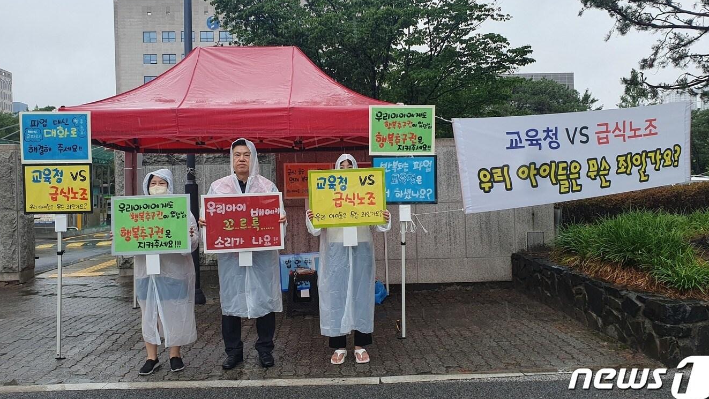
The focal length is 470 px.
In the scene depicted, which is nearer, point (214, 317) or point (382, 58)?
point (214, 317)

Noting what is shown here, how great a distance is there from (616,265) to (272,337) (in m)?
3.69

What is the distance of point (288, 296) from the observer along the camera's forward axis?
5.94m

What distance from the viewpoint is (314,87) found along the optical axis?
571 centimetres

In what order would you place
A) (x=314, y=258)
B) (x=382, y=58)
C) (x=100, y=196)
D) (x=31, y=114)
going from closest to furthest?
(x=31, y=114) < (x=314, y=258) < (x=382, y=58) < (x=100, y=196)

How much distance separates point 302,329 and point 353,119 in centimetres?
245

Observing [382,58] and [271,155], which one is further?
[382,58]

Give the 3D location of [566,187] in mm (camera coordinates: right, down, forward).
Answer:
(2371, -138, 5343)

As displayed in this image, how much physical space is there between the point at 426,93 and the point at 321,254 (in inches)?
320

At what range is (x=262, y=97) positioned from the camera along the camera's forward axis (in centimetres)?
530

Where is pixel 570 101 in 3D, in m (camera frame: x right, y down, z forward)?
(16.58, -7.53, 36.59)

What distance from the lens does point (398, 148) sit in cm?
489

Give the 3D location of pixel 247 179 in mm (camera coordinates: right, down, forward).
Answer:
(-1007, -191, 4446)

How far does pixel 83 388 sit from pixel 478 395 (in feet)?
10.5

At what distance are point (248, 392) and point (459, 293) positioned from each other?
4.10 m

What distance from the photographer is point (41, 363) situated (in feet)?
14.6

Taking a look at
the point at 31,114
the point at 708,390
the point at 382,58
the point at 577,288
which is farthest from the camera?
the point at 382,58

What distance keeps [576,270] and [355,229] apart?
9.61ft

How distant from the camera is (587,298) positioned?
5200mm

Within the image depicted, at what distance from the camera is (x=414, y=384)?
3880mm

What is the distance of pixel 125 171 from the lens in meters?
6.90

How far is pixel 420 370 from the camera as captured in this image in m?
4.18

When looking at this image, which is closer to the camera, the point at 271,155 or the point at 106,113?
the point at 106,113
